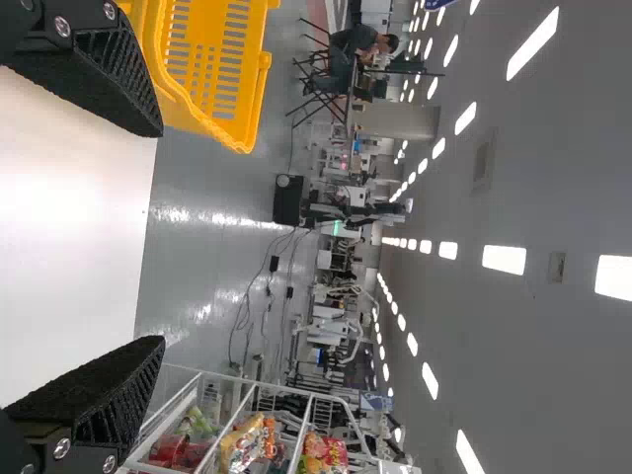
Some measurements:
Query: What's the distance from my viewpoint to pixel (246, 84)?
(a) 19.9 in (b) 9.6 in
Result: a
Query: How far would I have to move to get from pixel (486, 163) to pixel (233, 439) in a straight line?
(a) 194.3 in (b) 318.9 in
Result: a
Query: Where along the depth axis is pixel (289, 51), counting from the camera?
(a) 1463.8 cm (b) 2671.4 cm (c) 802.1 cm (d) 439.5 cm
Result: d
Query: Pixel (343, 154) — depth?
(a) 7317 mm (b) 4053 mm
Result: a
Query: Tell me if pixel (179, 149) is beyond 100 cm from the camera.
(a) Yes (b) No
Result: a
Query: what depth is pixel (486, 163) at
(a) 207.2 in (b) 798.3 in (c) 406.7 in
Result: a
